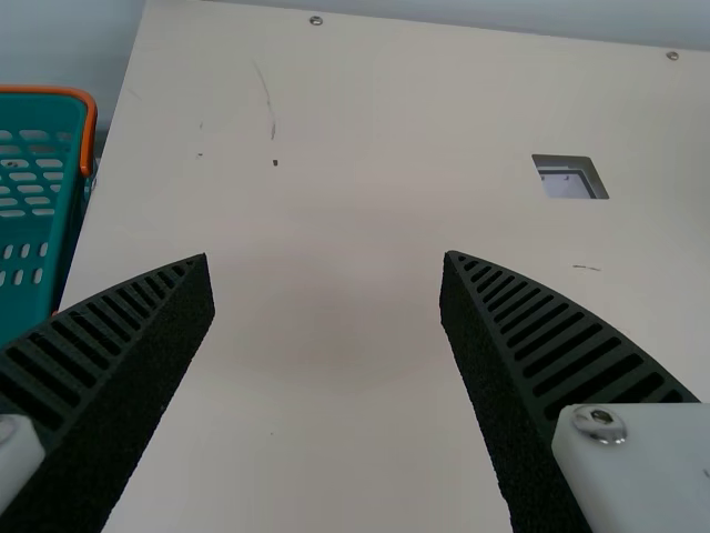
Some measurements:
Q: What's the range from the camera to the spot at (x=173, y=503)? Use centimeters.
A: 21.7 centimeters.
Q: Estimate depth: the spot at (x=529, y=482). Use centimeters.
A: 7.7 centimeters.
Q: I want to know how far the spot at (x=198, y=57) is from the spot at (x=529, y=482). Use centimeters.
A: 43.2 centimeters.
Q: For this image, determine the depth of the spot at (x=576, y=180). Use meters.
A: 0.391 meters.
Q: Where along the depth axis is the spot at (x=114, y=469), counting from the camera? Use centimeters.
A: 8.4 centimeters.
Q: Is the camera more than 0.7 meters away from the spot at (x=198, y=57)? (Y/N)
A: N.
